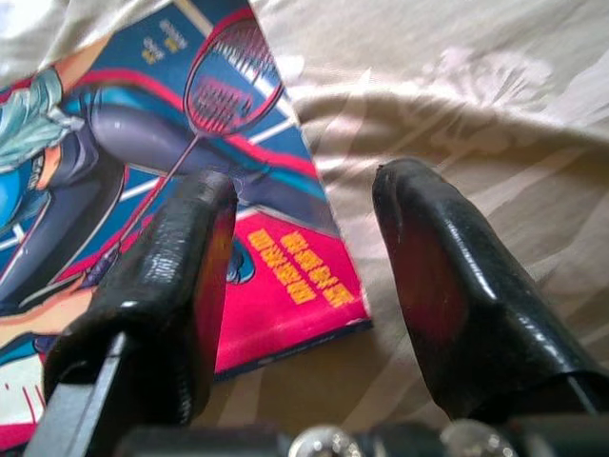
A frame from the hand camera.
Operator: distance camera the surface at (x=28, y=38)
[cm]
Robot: 19.5
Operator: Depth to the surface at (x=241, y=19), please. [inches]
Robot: 6.7
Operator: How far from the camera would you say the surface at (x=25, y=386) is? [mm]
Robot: 126
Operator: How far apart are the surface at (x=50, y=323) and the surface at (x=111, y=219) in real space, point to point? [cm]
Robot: 4.1
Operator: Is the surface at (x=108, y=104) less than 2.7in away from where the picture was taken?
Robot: Nope.
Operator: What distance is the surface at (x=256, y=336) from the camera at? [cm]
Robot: 11.7
